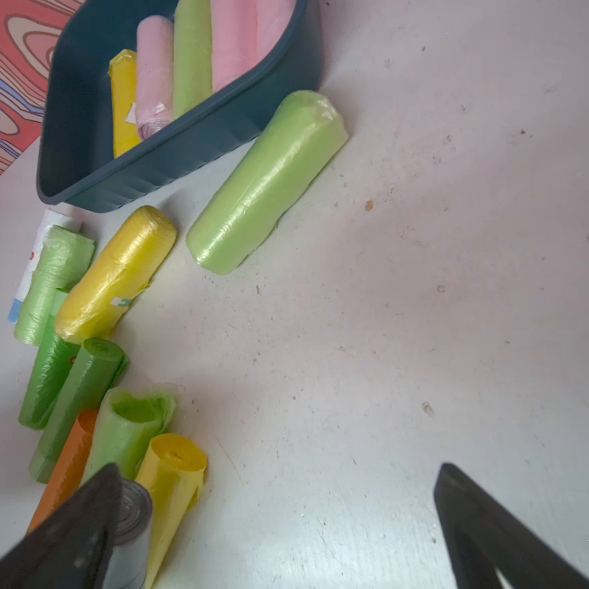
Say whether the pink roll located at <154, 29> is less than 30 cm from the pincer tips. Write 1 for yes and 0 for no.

0

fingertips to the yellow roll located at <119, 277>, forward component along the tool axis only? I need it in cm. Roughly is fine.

24 cm.

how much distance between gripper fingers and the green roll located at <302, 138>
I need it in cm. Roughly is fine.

22 cm.

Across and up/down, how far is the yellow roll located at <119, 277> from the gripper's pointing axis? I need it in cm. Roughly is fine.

Left: 16 cm, then down: 5 cm.

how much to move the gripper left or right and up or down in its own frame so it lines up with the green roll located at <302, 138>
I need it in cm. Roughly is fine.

Right: 2 cm, then up: 8 cm.

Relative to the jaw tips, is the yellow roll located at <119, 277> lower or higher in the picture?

Higher.

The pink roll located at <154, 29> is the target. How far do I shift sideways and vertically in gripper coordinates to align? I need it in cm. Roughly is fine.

Left: 14 cm, then up: 17 cm.

